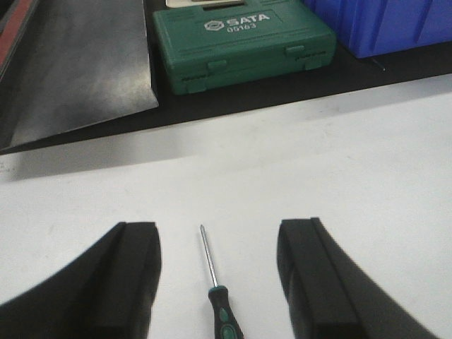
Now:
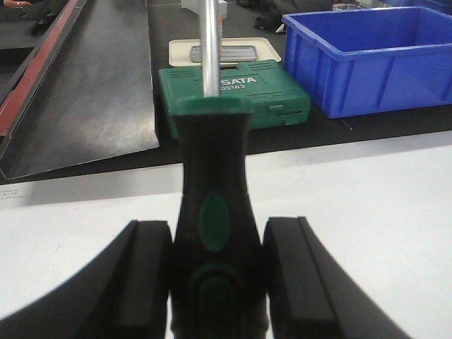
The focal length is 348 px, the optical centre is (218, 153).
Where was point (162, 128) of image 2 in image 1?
[161, 83]
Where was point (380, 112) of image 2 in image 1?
[418, 47]
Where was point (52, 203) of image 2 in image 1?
[43, 176]
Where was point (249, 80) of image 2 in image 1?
[261, 17]
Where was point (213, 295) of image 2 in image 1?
out of view
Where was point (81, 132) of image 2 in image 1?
[69, 92]
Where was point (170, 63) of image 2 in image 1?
[167, 4]
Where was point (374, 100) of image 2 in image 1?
[412, 33]
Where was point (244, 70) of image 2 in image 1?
[254, 6]
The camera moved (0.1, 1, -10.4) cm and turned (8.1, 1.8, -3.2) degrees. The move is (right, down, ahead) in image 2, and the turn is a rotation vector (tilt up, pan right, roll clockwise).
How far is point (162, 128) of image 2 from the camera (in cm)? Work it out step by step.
Match in image 1: (161, 83)
Lens distortion: small
Without the rotation = (161, 83) rotated by (-8.1, -1.8, 3.2) degrees = (153, 130)
Parallax in x = 153 − 162 = -9 px, too small to triangulate
Depth ≈ 83.5 cm
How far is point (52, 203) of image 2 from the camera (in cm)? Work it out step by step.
Match in image 1: (43, 176)
Lens distortion: small
Without the rotation = (43, 176) rotated by (-8.1, -1.8, 3.2) degrees = (23, 216)
Parallax in x = 23 − 52 = -29 px
Pixels from centre = 23 − 218 = -195 px
Depth = (focal length × move right − pixels from centre × move ahead) ÷ parallax = (348 × 0.1 − (-195) × (-10.4)) ÷ (-29) = (34.8 − 2028) ÷ (-29) = -1993.2 ÷ (-29) = 68.7 cm
